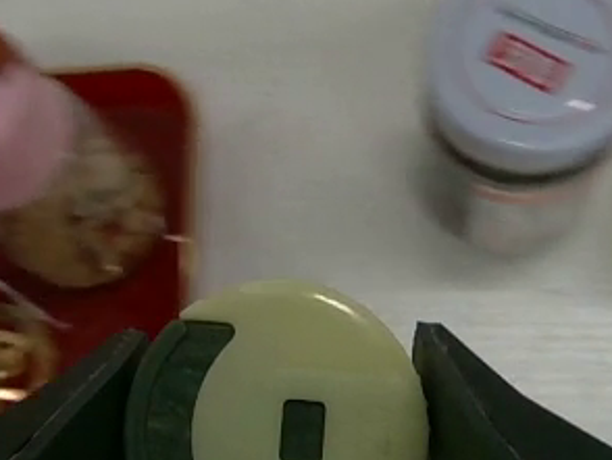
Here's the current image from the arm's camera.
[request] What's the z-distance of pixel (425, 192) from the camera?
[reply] 12.4 in.
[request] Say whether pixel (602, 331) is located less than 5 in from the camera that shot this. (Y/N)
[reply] N.
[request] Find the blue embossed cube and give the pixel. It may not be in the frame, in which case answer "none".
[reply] none
